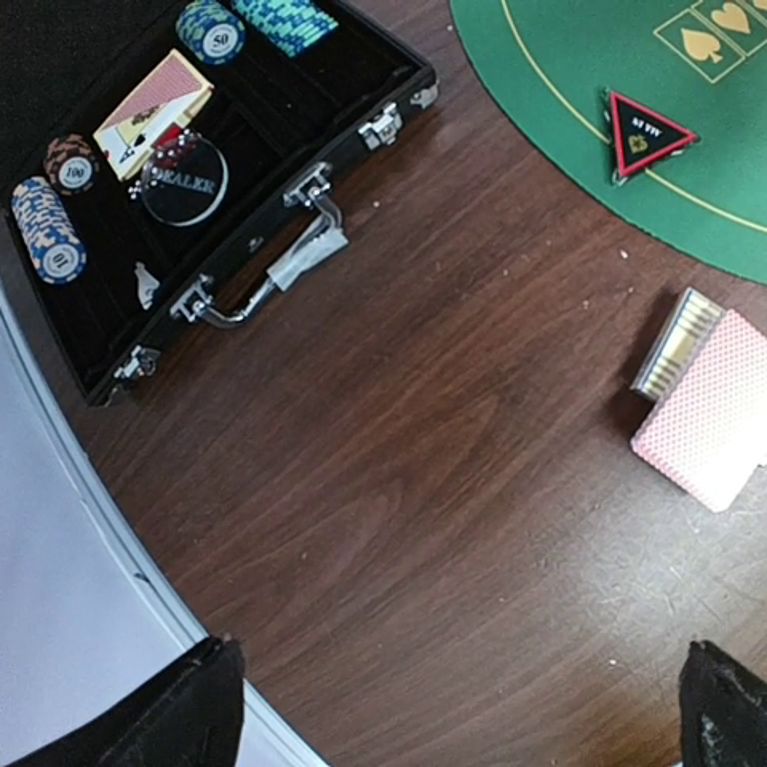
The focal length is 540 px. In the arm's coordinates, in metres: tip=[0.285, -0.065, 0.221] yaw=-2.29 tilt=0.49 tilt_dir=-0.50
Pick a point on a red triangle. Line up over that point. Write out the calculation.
Red triangle: pixel (663, 135)
Going straight down, the gripper lands at: (500, 509)
Error right in the picture ≈ 0.104 m
Error up in the picture ≈ 0.224 m
Picture right, in the arm's axes = (cos(yaw), sin(yaw)) = (cos(-2.29), sin(-2.29)) = (-0.659, -0.752)
Picture up, in the arm's axes = (-sin(yaw), cos(yaw)) = (0.752, -0.659)
Move = error right * picture right + error up * picture up = 0.104 * (-0.659, -0.752) + 0.224 * (0.752, -0.659) = (0.100, -0.226) m
Target = tip + move = (0.285, -0.065) + (0.100, -0.226) = (0.385, -0.291) m
Distance to move = sqrt(0.100^2 + (-0.226)^2) = 0.247 m
Lined up before moving (within 0.02 m)? 0.247 >= 0.02, so no
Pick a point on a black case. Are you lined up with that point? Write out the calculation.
Black case: pixel (298, 120)
Going straight down, the gripper lands at: (500, 509)
Error right in the picture ≈ -0.121 m
Error up in the picture ≈ 0.236 m
Picture right, in the arm's axes = (cos(yaw), sin(yaw)) = (cos(-2.29), sin(-2.29)) = (-0.659, -0.752)
Picture up, in the arm's axes = (-sin(yaw), cos(yaw)) = (0.752, -0.659)
Move = error right * picture right + error up * picture up = -0.121 * (-0.659, -0.752) + 0.236 * (0.752, -0.659) = (0.257, -0.065) m
Target = tip + move = (0.285, -0.065) + (0.257, -0.065) = (0.542, -0.130) m
Distance to move = sqrt(0.257^2 + (-0.065)^2) = 0.265 m
Lined up (within 0.02 m)? 0.265 >= 0.02, so no
